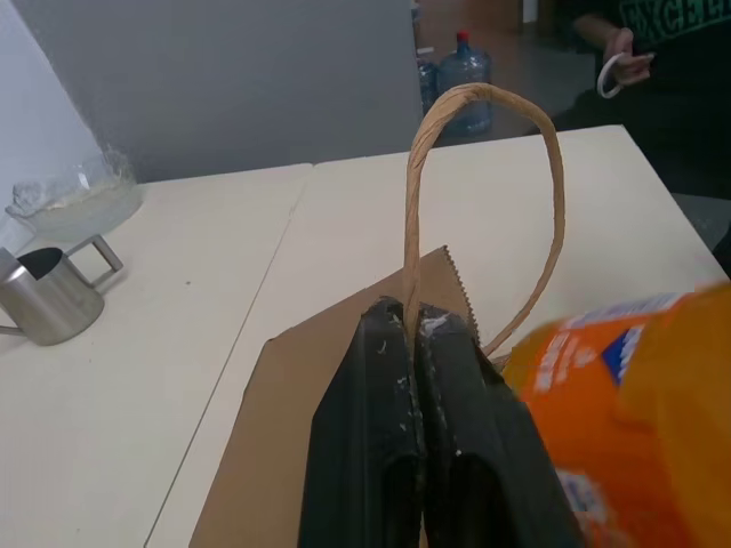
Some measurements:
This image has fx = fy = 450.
[INFO] estimated depth of pixel (x=147, y=288): 49 cm.
[INFO] z offset the person near (x=669, y=45) from pixel (x=89, y=308): 42 cm.
[INFO] which nearer pixel (x=74, y=128) vs pixel (x=310, y=230): Pixel (x=310, y=230).
[INFO] distance from camera to pixel (x=649, y=29): 89 cm.
[INFO] pixel (x=89, y=109) distance to camera: 77 cm.
[INFO] pixel (x=431, y=529) range from camera: 6 cm.
